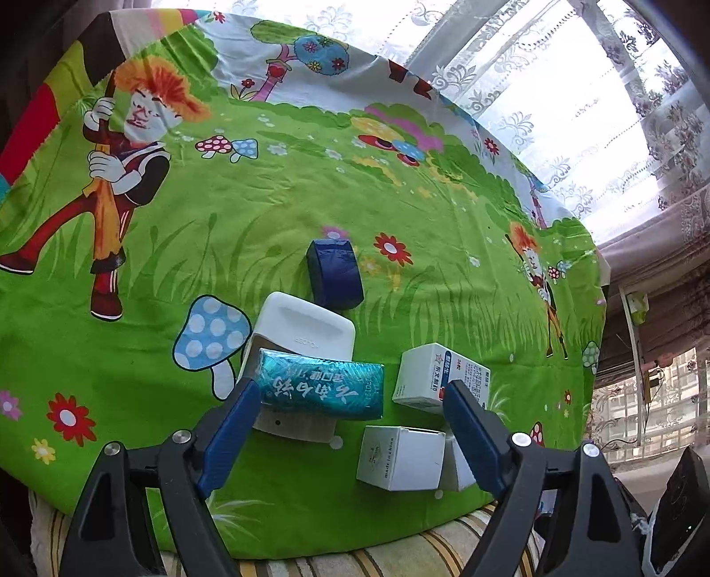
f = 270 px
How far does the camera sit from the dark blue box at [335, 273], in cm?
18.5
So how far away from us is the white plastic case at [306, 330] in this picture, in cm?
16.0
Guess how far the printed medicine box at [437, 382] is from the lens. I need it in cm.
17.3
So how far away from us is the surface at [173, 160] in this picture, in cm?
17.9
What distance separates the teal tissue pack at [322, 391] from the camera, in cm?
13.5
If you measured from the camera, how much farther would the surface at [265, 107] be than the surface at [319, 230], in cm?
3.4
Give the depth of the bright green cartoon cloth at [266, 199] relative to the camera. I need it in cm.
20.8
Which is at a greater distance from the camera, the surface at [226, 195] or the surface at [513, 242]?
surface at [513, 242]
